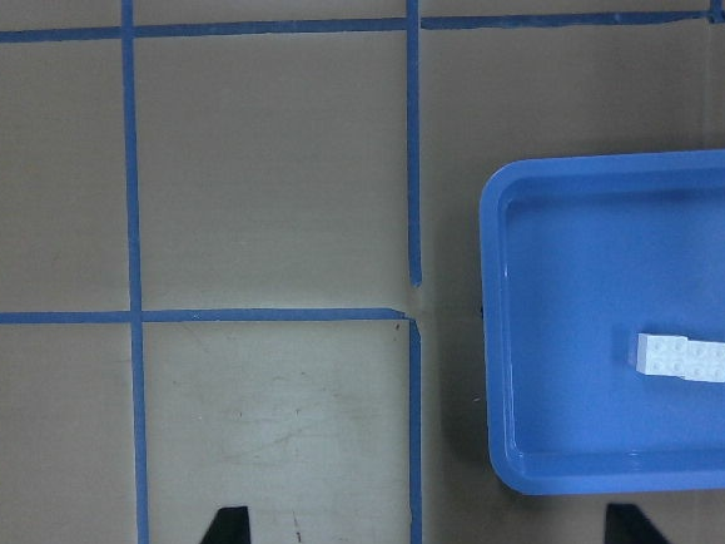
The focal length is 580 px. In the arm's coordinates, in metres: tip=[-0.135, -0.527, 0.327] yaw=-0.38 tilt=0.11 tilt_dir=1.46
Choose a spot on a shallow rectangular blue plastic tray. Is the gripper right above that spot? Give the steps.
Shallow rectangular blue plastic tray: at (605, 250)
Where the gripper would land: (415, 365)
Offset right in the picture ≈ 0.160 m
Offset up in the picture ≈ 0.093 m
Picture right, in the arm's axes = (cos(yaw), sin(yaw)) = (cos(-0.38), sin(-0.38)) = (0.929, -0.371)
Picture up, in the arm's axes = (-sin(yaw), cos(yaw)) = (0.371, 0.929)
Move = offset right × picture right + offset up × picture up = 0.160 × (0.929, -0.371) + 0.093 × (0.371, 0.929) = (0.183, 0.027) m
Target = tip + move = (-0.135, -0.527) + (0.183, 0.027) = (0.048, -0.500) m
Distance to move = √(0.183² + 0.027²) = 0.185 m
Lined up (within 0.02 m)? 0.185 ≥ 0.02, so no
